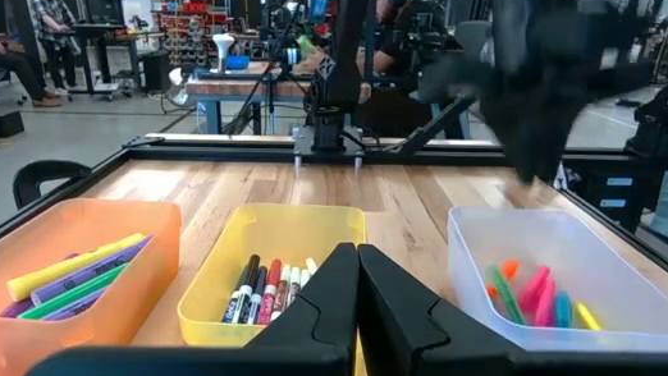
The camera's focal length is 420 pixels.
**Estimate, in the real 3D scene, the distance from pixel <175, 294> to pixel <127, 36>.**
4.450m

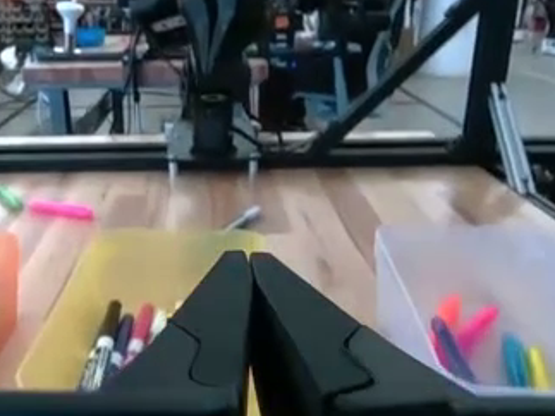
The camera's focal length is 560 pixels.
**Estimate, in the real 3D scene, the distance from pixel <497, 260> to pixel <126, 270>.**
0.284m

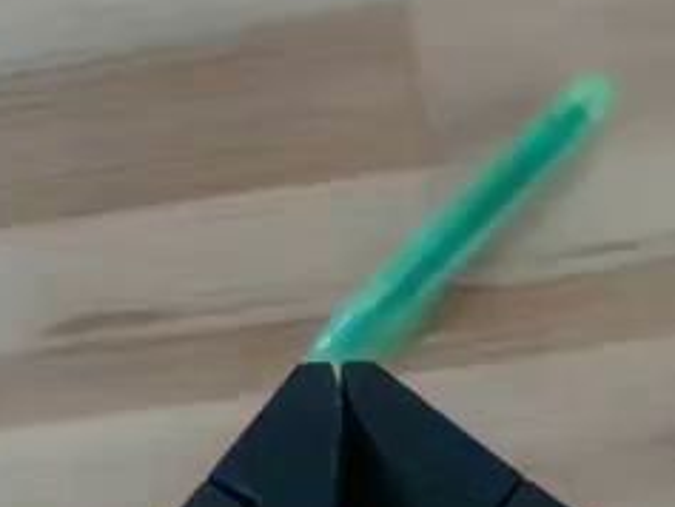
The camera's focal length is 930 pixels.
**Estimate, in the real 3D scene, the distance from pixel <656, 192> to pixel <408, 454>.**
0.151m

